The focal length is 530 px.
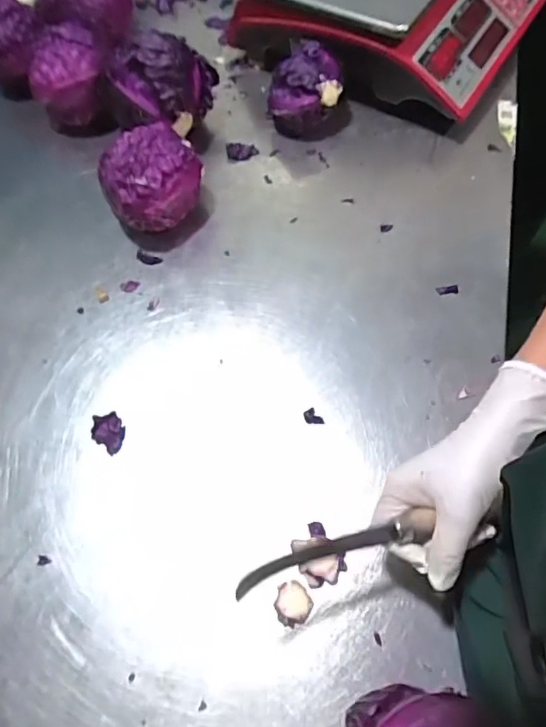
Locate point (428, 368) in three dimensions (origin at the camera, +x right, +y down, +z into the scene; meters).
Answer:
(0.145, 0.004, 0.491)

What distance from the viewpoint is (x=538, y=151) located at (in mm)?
996

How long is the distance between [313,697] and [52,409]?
32.8 centimetres

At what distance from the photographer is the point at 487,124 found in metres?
0.63

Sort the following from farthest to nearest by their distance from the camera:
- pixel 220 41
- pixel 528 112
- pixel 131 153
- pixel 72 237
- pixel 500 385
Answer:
pixel 528 112, pixel 220 41, pixel 72 237, pixel 131 153, pixel 500 385

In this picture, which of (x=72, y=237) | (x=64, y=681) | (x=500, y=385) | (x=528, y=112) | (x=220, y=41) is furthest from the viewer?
(x=528, y=112)

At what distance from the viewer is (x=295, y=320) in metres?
0.52

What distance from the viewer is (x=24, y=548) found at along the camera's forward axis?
0.44 metres

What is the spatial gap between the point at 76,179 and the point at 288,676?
542 mm

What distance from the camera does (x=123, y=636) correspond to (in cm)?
41.3

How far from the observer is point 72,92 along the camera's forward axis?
577 mm

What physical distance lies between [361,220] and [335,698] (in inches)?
17.37

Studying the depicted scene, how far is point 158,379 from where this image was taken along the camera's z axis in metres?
0.50

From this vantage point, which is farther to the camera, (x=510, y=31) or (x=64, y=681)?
(x=510, y=31)

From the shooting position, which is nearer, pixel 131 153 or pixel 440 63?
pixel 131 153

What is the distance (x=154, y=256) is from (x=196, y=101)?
18.2 centimetres

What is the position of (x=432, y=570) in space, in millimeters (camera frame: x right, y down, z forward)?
(102, 132, 337)

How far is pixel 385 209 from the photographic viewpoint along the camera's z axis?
56.6 centimetres

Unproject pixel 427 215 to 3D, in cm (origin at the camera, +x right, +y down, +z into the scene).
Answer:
(16.7, -16.0, 56.8)

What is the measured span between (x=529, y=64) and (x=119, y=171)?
675 millimetres

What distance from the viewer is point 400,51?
553 millimetres

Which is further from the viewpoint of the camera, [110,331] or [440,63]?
[440,63]

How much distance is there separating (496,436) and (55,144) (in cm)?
58.2
